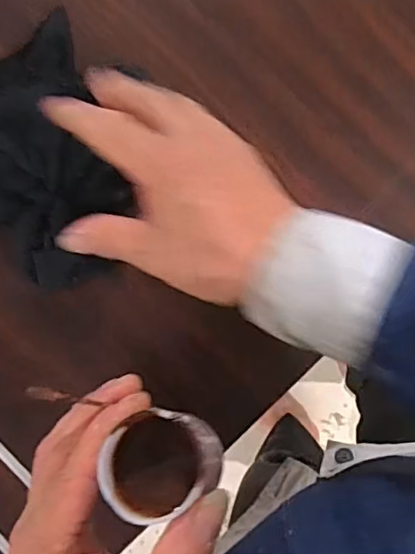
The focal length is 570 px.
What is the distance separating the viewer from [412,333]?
25.6cm

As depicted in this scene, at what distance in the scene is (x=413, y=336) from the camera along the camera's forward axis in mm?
256

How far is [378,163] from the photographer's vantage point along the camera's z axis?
40.9 cm

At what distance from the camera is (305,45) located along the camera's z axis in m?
0.41

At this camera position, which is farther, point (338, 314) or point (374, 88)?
point (374, 88)

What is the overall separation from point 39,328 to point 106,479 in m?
0.20

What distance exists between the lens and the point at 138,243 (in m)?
0.30

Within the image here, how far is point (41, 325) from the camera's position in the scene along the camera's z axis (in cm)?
42.2

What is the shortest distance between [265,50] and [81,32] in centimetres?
13.4

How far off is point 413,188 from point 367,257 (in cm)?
16.6

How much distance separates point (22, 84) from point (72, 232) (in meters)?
0.15

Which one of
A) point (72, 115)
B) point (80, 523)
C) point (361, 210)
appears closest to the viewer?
point (80, 523)

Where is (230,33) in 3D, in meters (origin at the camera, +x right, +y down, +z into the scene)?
(0.016, -0.174, 0.416)

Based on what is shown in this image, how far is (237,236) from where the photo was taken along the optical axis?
28.0cm

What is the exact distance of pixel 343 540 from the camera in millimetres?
286

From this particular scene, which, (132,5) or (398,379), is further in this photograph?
(132,5)

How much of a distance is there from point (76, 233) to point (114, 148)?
5.8 cm

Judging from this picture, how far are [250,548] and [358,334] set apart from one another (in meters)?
0.15

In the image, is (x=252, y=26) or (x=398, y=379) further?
(x=252, y=26)

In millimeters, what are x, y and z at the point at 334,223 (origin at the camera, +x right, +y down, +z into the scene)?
(63, -26, 286)

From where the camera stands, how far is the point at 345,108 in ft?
1.34

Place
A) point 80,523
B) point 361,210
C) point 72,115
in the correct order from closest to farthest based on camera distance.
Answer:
point 80,523, point 72,115, point 361,210

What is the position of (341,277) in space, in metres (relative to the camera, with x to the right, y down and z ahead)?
(0.061, 0.000, 0.263)
